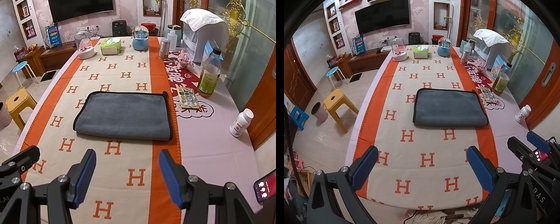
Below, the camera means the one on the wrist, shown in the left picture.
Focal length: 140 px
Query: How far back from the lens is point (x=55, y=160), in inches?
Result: 13.2 in
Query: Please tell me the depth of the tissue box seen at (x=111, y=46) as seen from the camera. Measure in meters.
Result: 0.700 m
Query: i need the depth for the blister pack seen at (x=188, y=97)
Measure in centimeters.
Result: 49.4 cm
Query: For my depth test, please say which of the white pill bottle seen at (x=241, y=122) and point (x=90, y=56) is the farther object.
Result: Point (x=90, y=56)
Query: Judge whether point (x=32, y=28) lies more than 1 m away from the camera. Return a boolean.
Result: True
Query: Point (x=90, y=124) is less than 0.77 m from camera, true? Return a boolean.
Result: True
